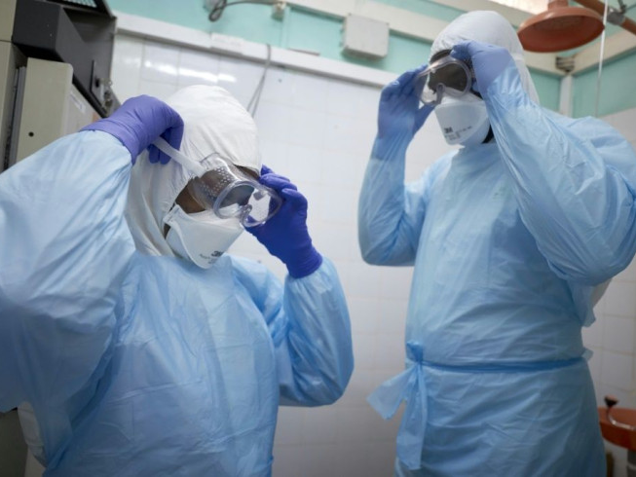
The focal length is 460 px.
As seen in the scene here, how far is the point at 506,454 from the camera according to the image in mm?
1002

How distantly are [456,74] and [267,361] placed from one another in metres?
0.87

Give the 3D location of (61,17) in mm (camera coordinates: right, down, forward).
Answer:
(-579, -502, 1048)

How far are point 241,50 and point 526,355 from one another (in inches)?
64.2

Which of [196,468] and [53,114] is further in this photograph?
[53,114]

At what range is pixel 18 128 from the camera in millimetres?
1051

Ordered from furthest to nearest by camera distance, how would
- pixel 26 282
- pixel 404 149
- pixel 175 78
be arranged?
pixel 175 78 > pixel 404 149 > pixel 26 282

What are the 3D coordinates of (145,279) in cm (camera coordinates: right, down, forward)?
(-32, 8, 85)

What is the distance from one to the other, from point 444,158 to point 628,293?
1.30 m

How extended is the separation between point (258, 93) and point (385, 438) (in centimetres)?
168

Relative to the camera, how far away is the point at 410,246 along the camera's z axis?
4.98ft

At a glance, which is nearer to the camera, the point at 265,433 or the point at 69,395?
the point at 69,395

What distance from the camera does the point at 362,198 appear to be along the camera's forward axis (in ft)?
4.79

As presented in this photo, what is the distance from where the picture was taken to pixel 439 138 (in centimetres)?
232

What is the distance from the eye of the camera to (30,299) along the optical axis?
60 cm

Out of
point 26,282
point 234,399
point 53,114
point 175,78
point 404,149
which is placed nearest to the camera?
point 26,282

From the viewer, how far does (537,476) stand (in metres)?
1.00

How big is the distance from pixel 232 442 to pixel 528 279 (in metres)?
0.75

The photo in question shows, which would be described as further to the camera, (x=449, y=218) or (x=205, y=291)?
(x=449, y=218)

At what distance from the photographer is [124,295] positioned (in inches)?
31.8

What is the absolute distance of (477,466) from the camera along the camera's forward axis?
3.37 feet

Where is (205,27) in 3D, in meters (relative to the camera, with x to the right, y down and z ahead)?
(-0.49, -0.92, 2.01)

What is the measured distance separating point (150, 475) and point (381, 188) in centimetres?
99
